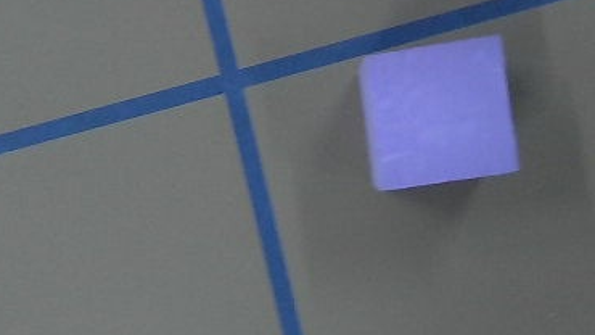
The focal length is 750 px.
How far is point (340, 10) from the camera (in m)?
0.392
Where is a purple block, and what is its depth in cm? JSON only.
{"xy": [436, 100], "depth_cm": 32.6}
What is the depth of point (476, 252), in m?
0.390
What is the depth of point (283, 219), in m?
0.391
